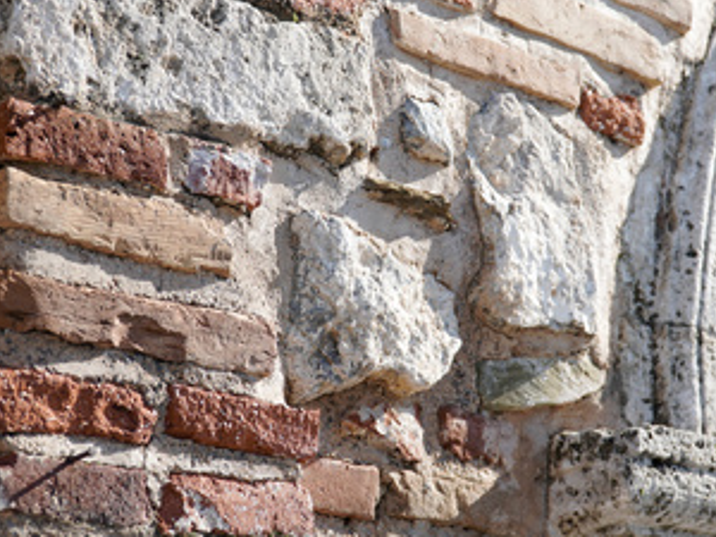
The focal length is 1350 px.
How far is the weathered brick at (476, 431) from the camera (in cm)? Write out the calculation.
Edge pixels: (437, 435), (508, 435)
Real size ≈ 10.3 cm
Apparent size = 508 − 437 = 71 px
Distance = focal length × real size / apparent size = 1350 × 10.3 / 71 = 195.8 cm
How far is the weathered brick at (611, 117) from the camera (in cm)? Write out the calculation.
Edge pixels: (577, 110), (646, 124)
Real size ≈ 11.8 cm
Apparent size = √((646 − 577)² + (124 − 110)²) = 70 px
Distance = focal length × real size / apparent size = 1350 × 11.8 / 70 = 227.6 cm
